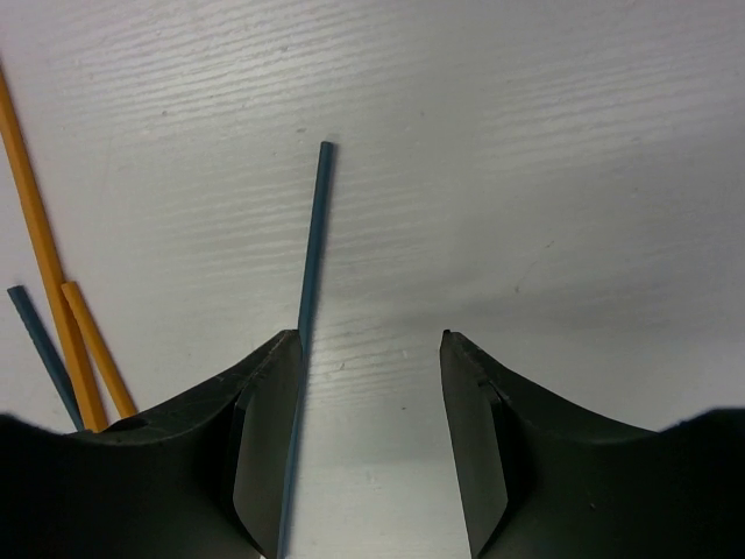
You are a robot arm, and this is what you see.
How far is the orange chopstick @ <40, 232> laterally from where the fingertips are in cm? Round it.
Left: 13 centimeters

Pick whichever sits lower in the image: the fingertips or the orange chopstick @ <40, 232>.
The fingertips

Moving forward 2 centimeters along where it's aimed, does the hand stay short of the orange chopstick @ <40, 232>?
Yes

